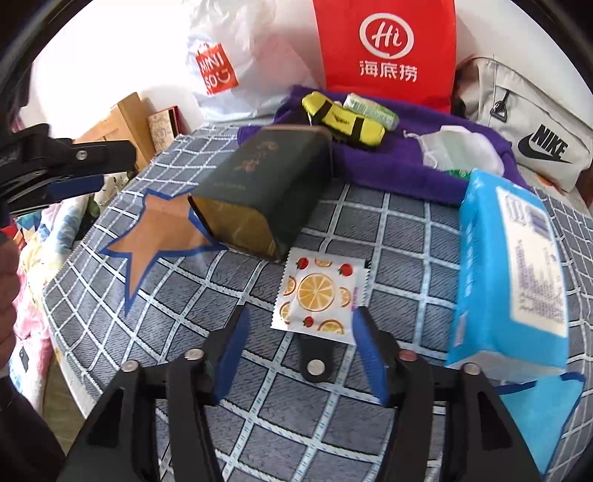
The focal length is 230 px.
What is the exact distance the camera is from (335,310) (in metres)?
0.15

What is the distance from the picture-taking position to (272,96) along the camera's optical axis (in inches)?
12.94

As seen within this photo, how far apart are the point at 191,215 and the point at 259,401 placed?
0.20m

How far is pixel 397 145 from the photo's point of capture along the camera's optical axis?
262 mm

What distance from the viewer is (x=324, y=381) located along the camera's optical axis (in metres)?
0.13

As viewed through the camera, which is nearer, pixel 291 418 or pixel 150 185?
pixel 291 418

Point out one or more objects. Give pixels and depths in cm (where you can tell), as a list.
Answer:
- red paper bag (385, 48)
- grey sling bag (526, 125)
- green packet (370, 108): 25.3 cm
- purple folded towel (389, 163): 19.3 cm
- blue tissue pack (511, 267)

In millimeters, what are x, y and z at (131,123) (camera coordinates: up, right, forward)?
(475, -626, 565)

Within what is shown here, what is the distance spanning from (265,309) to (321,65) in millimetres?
451

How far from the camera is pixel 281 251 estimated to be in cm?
17.6

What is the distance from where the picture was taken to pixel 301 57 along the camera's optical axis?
33.1 centimetres

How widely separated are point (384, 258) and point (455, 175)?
148 millimetres

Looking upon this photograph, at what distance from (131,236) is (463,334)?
0.35 m

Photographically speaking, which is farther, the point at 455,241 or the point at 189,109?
the point at 189,109

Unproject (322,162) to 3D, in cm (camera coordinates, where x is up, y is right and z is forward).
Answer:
(8.1, 2.0, 19.4)

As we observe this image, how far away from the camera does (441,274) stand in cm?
15.7

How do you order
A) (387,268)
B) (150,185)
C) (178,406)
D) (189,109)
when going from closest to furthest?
(178,406) → (387,268) → (150,185) → (189,109)

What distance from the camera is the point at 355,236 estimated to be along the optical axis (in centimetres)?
19.3
